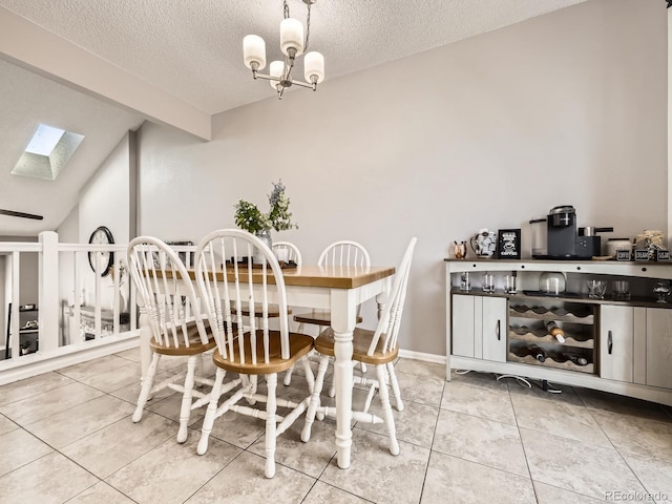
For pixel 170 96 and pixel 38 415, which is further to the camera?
pixel 170 96

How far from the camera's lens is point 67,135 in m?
3.85

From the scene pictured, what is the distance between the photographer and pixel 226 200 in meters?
3.47

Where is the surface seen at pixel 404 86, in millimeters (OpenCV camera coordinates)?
(610, -1467, 2520)

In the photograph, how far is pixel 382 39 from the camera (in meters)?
2.31

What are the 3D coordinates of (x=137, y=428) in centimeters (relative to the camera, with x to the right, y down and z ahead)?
(-105, 93, 150)

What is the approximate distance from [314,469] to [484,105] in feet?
8.71

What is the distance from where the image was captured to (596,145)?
1.94m

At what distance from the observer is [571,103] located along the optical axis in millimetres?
2004

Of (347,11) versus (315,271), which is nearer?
(315,271)

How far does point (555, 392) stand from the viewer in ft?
6.15

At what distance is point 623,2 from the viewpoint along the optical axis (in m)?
1.87

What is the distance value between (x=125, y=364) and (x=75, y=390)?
0.45 m

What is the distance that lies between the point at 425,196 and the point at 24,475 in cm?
280

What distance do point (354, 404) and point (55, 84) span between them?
457 cm

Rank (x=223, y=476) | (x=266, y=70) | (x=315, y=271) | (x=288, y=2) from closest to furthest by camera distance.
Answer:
1. (x=223, y=476)
2. (x=315, y=271)
3. (x=288, y=2)
4. (x=266, y=70)

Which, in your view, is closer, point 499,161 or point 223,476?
point 223,476

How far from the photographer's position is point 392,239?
2.57 metres

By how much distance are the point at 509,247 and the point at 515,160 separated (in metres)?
0.68

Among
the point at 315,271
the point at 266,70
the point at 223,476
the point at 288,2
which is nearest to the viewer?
the point at 223,476

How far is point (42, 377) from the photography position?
6.97 feet

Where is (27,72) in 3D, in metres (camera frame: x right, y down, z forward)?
(-3.21, -1.87, 2.96)

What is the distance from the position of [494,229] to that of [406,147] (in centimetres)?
100
